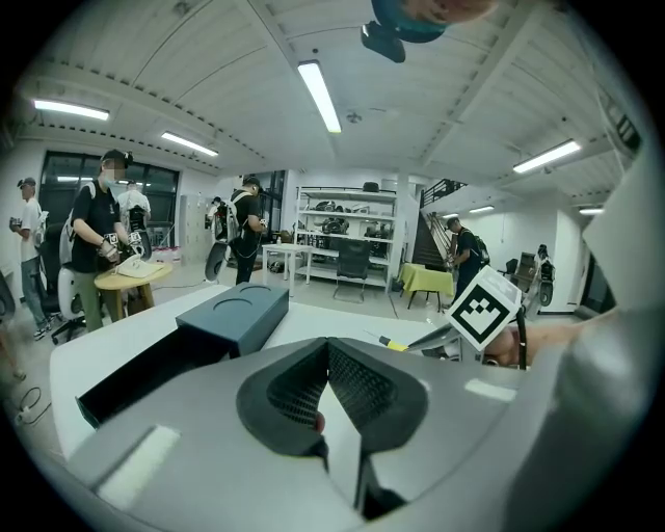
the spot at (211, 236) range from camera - 3.89 m.
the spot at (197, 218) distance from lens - 3.43 m.
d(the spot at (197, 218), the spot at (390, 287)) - 5.05 m.
